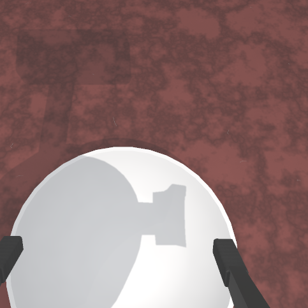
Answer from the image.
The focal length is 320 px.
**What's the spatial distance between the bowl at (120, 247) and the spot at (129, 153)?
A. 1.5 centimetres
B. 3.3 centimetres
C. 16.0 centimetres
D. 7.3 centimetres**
D

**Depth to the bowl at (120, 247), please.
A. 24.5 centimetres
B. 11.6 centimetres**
A

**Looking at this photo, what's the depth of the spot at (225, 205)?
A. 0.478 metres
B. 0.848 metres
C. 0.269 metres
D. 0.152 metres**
C

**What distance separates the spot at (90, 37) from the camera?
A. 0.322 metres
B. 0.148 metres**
A

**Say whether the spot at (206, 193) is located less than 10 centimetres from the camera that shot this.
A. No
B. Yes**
A

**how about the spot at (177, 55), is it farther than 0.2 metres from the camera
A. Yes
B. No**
A

